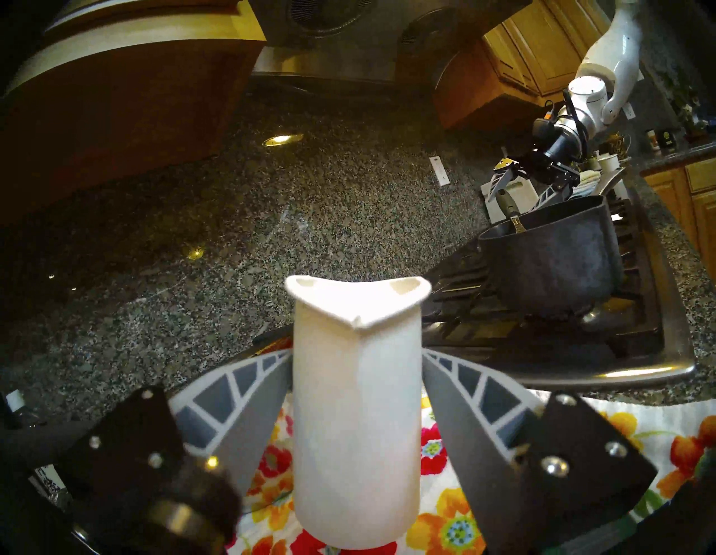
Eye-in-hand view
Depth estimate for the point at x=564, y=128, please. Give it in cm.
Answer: 40.2 centimetres
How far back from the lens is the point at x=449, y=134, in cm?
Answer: 108.3 centimetres
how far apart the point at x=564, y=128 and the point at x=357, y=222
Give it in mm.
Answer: 476 millimetres
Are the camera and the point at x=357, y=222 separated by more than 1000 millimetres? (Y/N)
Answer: N
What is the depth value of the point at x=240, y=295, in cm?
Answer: 49.4 centimetres
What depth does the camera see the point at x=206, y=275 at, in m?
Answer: 0.463 metres
